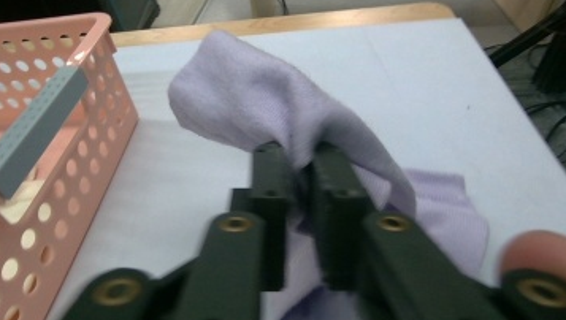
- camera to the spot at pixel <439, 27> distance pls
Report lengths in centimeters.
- Roughly 31.3 centimeters.
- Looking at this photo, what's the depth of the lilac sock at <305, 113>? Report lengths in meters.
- Roughly 0.106 meters.
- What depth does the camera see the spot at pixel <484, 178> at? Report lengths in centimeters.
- Roughly 20.1 centimeters.
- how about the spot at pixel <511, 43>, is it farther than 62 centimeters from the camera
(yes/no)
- Yes.
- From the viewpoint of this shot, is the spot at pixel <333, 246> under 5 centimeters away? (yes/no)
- No.
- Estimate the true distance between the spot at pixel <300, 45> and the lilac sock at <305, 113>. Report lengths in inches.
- Roughly 9.2 inches.
